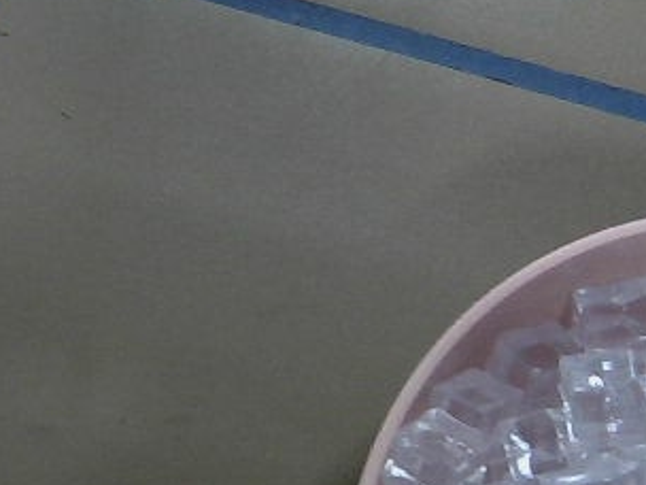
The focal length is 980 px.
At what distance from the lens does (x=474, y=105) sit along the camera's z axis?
372 millimetres

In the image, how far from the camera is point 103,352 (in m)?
0.341

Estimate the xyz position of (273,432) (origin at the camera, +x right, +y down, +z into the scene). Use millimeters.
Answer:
(-18, 67, 344)

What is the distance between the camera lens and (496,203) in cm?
36.7

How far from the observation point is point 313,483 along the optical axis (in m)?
0.342

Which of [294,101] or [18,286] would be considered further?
[294,101]

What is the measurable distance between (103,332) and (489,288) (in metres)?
0.140

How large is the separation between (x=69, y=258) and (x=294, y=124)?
95mm

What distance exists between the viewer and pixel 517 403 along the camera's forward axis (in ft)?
1.010

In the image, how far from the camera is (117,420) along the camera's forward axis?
33.8 cm

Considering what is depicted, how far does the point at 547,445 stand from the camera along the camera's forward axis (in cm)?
29.9

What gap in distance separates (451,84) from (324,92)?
0.047 metres

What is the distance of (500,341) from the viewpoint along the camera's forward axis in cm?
31.5

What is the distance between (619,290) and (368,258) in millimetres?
89

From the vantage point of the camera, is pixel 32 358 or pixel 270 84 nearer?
pixel 32 358

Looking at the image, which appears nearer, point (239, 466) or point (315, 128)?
point (239, 466)

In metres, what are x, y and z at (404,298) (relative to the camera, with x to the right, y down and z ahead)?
(0.029, 0.020, 0.357)

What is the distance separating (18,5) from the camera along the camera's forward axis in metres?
0.356

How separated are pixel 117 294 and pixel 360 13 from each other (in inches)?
5.38

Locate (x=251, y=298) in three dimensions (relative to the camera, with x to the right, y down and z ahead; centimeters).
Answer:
(-2.5, 2.0, 35.0)

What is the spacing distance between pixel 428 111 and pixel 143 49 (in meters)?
0.107
